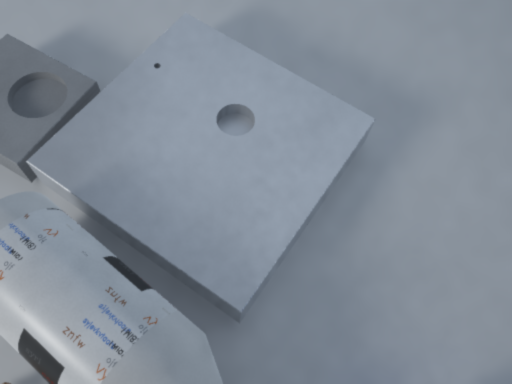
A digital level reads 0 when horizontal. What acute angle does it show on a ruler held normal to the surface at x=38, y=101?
90 deg
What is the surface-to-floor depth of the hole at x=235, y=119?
1 centimetre
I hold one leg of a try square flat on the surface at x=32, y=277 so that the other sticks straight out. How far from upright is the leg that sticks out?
4 deg
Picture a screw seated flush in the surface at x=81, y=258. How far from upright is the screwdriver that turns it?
35 deg
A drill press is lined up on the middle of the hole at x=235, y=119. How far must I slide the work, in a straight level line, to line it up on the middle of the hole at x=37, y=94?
13 centimetres
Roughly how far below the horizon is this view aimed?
63 deg
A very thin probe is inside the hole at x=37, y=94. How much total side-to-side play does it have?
4 centimetres
